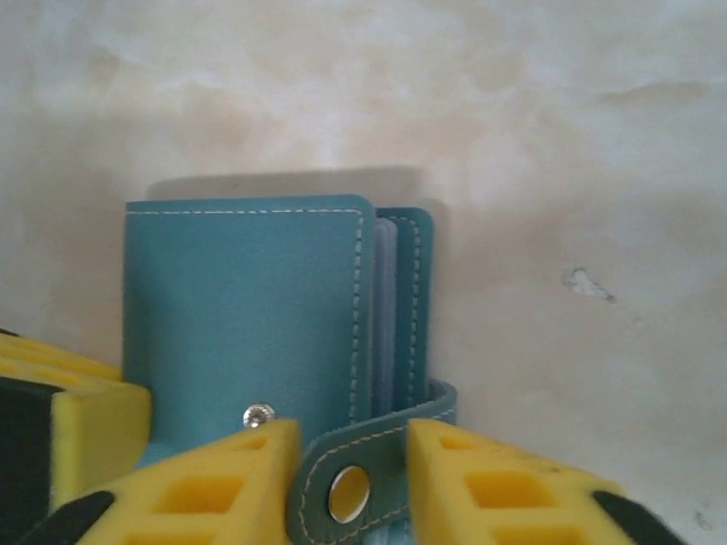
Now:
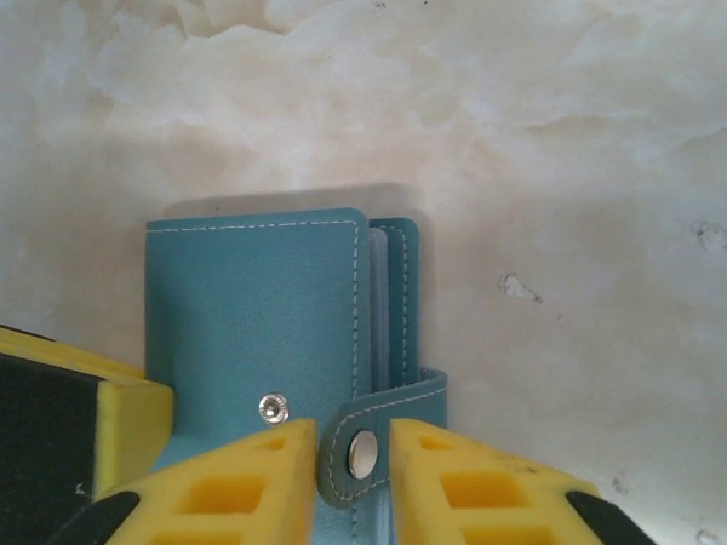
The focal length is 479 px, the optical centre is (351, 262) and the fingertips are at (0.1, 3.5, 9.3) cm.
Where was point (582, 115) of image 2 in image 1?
[674, 80]
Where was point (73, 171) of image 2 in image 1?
[75, 139]
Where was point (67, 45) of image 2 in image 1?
out of view
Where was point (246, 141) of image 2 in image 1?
[270, 107]
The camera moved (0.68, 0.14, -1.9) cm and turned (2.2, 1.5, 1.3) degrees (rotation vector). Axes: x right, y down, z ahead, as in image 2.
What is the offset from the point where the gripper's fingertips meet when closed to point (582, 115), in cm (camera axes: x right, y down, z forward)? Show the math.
Same point in image 1: (674, 80)
Lens distortion: small
Corrected for the turn = (674, 80) rotated by (-2.2, -1.5, -1.3) degrees = (648, 97)
Parallax in x = 648 − 582 = 66 px
Pixels from centre = 648 − 351 = 297 px
Depth = (focal length × move right − pixels from centre × move ahead) ÷ parallax = (479 × 0.68 − 297 × (-1.9)) ÷ 66 = (325.72 − (-564.3)) ÷ 66 = 890.02 ÷ 66 = 13.5 cm
Right of the camera = (x − centre x) × depth ÷ focal length = (582 − 351) × 13.5 ÷ 479 = 6.5 cm
Down from the camera = (y − centre y) × depth ÷ focal length = (115 − 262) × 13.5 ÷ 479 = -4.1 cm
Offset = (right, down, depth) − fingertips = (6.5, -4.1, 13.5) − (0.1, 3.5, 9.3) = (6.4, -7.6, 4.2) cm
Between the fingers? no
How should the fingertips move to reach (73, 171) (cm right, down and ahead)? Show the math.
Same point in image 1: (75, 139)
Lens distortion: small
Corrected for the turn = (75, 139) rotated by (-2.2, -1.5, -1.3) degrees = (58, 163)
Parallax in x = 58 − 73 = -15 px
Pixels from centre = 58 − 351 = -293 px
Depth = (focal length × move right − pixels from centre × move ahead) ÷ parallax = (479 × 0.68 − (-293) × (-1.9)) ÷ (-15) = (325.72 − 556.7) ÷ (-15) = -230.98 ÷ (-15) = 15.4 cm
Right of the camera ≈ -9.1 cm
Down from the camera ≈ -3.0 cm
Offset = (right, down, depth) − fingertips = (-9.1, -3.0, 15.4) − (0.1, 3.5, 9.3) = (-9.2, -6.5, 6.1) cm
Between the fingers? no
